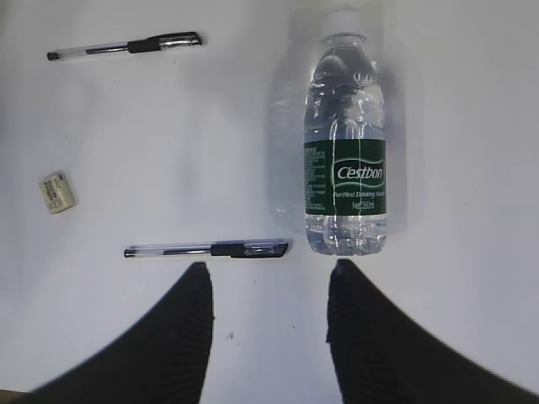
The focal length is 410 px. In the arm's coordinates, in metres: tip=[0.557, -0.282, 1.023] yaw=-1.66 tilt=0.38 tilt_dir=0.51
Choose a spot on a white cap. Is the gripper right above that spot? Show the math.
White cap: pixel (345, 21)
Spot straight below the gripper: (316, 193)
Gap right in the image ~ 0.017 m
Gap up in the image ~ 0.122 m
Image right, in the arm's axes = (cos(yaw), sin(yaw)) = (cos(-1.66), sin(-1.66)) = (-0.089, -0.996)
Image up, in the arm's axes = (-sin(yaw), cos(yaw)) = (0.996, -0.089)
Move = gap right * image right + gap up * image up = 0.017 * (-0.089, -0.996) + 0.122 * (0.996, -0.089) = (0.120, -0.028) m
Goal = tip + move = (0.557, -0.282) + (0.120, -0.028) = (0.677, -0.310) m
Length of the move = sqrt(0.120**2 + (-0.028)**2) = 0.123 m
Lined up (within 0.02 m)? 0.123 >= 0.02, so no
